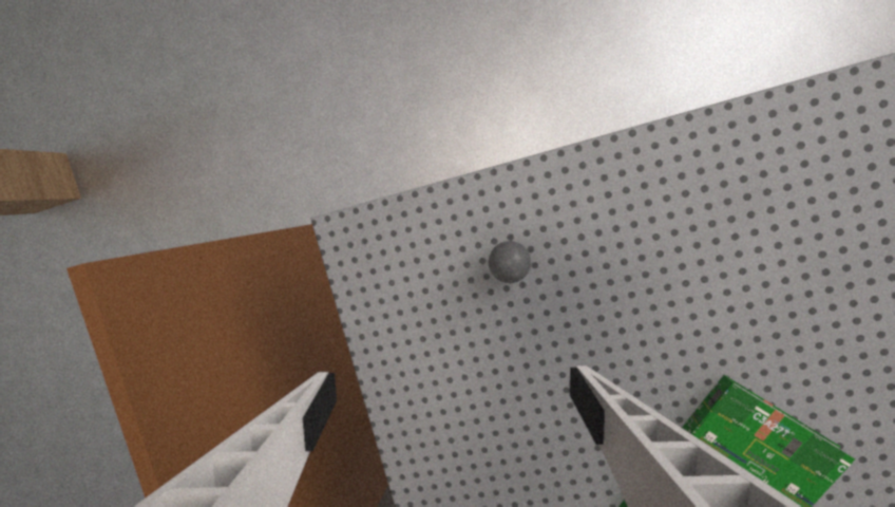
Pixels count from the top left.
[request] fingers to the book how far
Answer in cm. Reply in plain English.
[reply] From the fingertips, the distance to the book comes to 42.7 centimetres.
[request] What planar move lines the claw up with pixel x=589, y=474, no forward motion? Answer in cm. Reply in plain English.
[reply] Aiming the tool tip at pixel x=589, y=474 without moving forward requires 14.2 centimetres to the right and 24.4 centimetres down.
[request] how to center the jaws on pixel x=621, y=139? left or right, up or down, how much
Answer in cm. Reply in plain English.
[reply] For a straight-on approach to pixel x=621, y=139, shift the end effector 15.6 centimetres to the right and 8.5 centimetres up.
